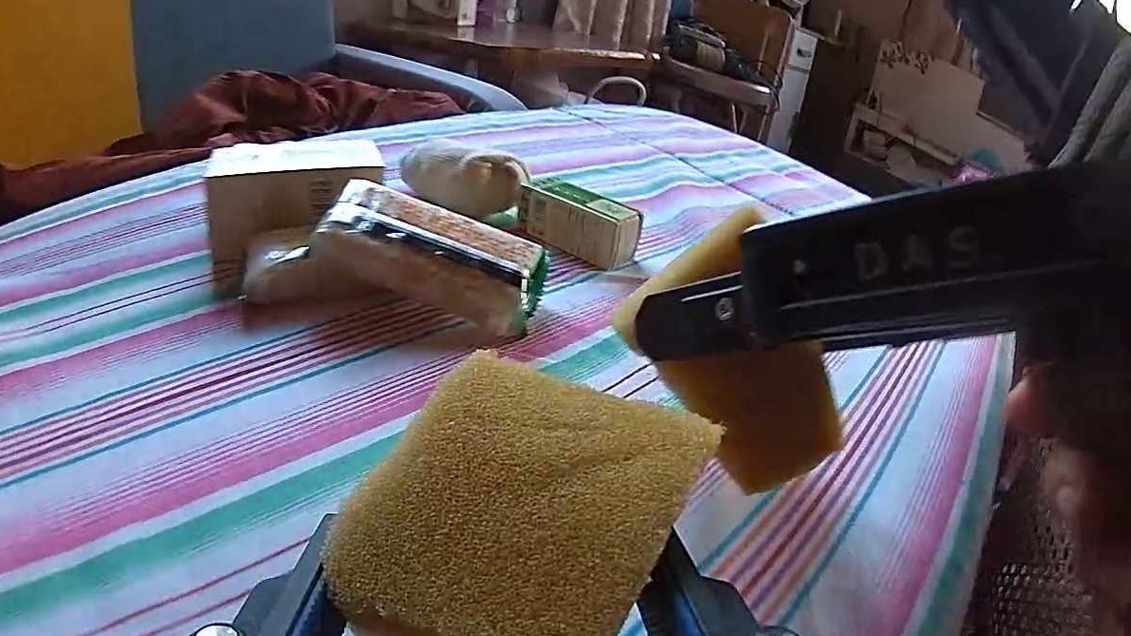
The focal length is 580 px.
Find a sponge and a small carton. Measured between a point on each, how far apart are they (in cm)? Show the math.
Sponge: pixel (493, 552), depth ≈ 9.4 cm
Small carton: pixel (562, 213), depth ≈ 33.0 cm
Difference across the image ≈ 12.7 cm
Depth difference = 33.0 − 9.4 = 23.6 cm
Distance = √(difference across the image² + depth difference²) = √(12.7² + 23.6²) = 26.8 cm
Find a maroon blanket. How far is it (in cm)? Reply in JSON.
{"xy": [245, 106], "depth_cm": 57.0}
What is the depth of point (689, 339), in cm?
15.5
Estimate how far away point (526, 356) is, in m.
0.247
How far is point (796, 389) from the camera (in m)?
0.165
